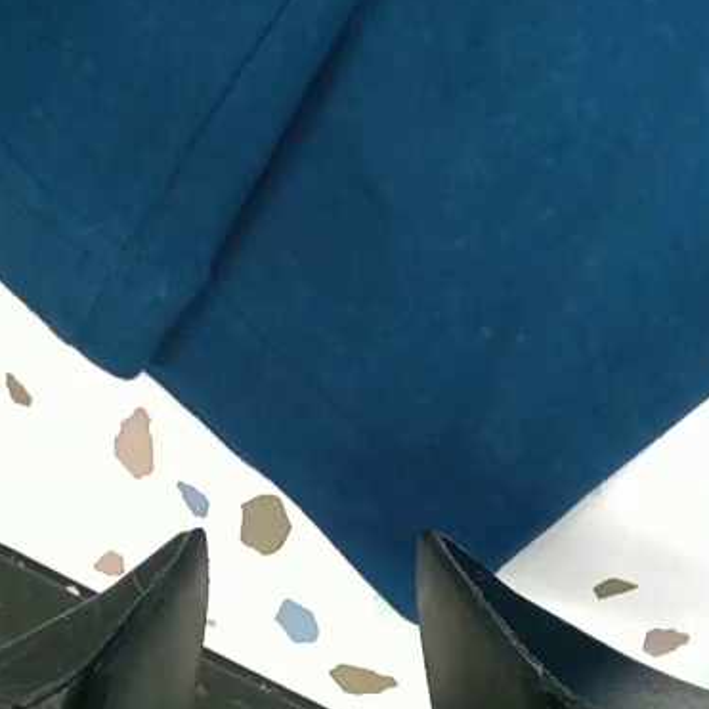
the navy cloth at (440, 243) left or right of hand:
right
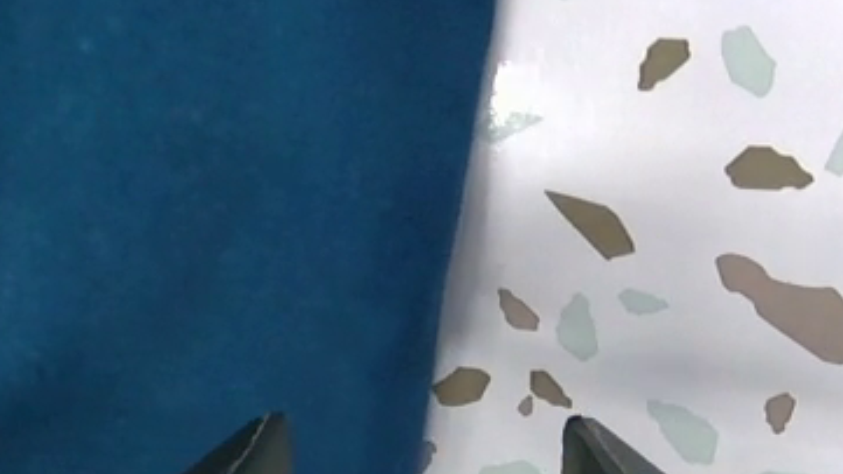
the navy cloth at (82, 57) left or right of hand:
left
